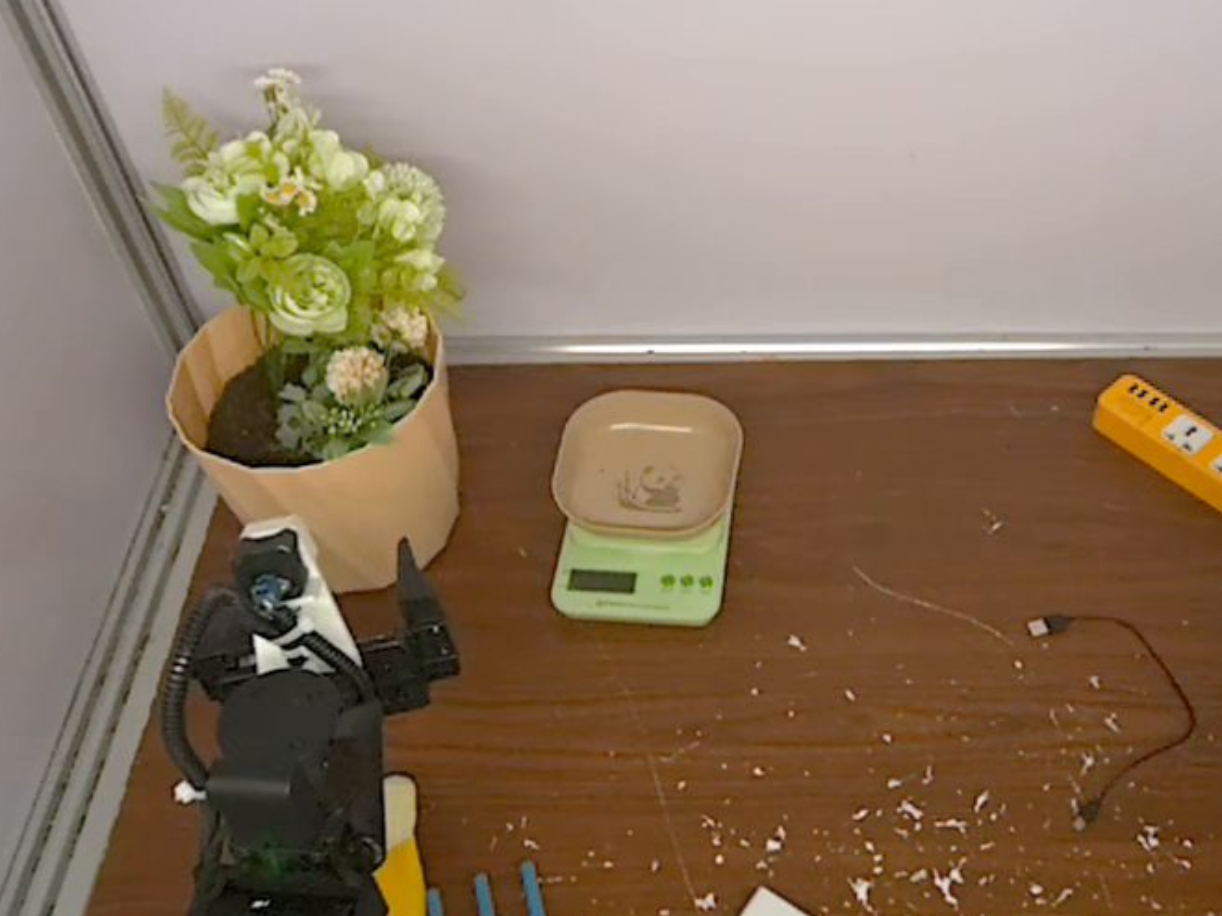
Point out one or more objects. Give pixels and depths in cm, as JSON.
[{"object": "green electronic scale", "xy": [605, 577], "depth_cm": 106.3}, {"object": "green white artificial flowers", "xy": [340, 279], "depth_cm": 91.4}, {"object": "beige panda bowl", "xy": [629, 464], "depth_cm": 110.3}]
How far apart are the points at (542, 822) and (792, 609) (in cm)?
25.1
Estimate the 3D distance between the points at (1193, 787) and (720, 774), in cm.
34.1
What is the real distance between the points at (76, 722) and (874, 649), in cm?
63.2
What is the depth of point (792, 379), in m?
1.233
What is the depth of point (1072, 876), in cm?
92.3
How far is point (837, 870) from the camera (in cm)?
92.2
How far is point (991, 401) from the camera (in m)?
1.208
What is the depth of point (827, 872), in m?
0.922
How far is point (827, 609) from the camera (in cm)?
105.5
